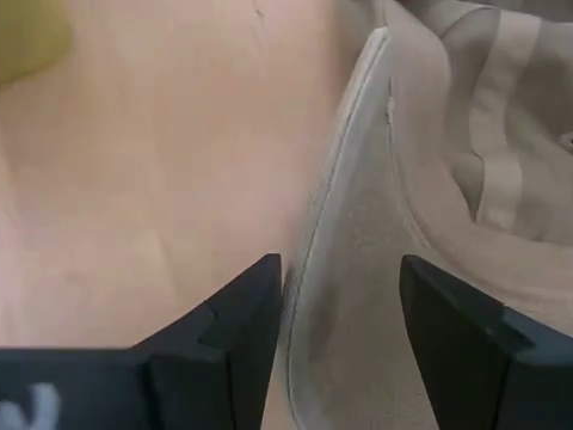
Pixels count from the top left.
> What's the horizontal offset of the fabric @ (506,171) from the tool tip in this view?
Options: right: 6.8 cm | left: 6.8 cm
right: 6.8 cm
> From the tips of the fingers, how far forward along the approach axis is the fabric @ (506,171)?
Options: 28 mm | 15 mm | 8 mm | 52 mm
52 mm
